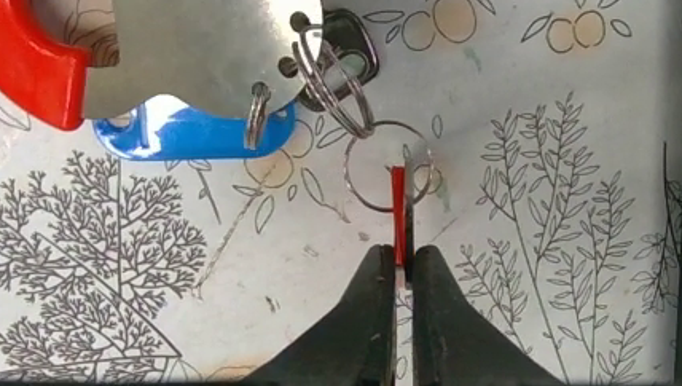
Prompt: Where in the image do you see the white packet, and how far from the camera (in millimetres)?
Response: I can't tell, because I don't see any white packet.

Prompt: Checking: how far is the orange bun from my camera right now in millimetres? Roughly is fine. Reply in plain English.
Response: This photo doesn't show any orange bun.

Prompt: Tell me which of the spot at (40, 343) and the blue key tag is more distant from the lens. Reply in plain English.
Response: Of the spot at (40, 343) and the blue key tag, the camera is farther from the spot at (40, 343).

